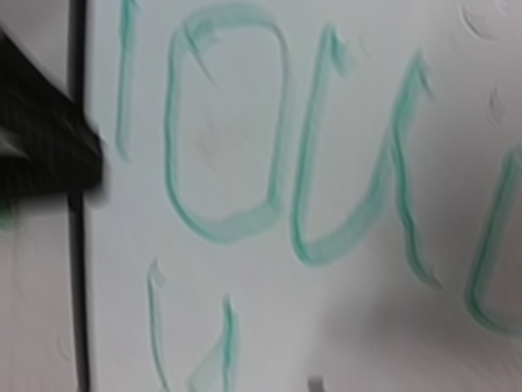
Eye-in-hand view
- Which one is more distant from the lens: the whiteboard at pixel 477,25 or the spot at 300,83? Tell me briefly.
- The spot at 300,83 is further.
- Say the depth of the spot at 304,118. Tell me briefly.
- About 5.6 inches.
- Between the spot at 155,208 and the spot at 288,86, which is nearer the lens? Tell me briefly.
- the spot at 288,86
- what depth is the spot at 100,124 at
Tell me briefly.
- It's about 6.9 inches away.
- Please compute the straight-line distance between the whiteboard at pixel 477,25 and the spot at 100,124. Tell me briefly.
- Roughly 4.1 inches.
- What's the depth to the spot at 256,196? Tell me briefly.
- Roughly 6.2 inches.
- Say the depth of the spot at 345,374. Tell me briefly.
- 6.5 inches from the camera.
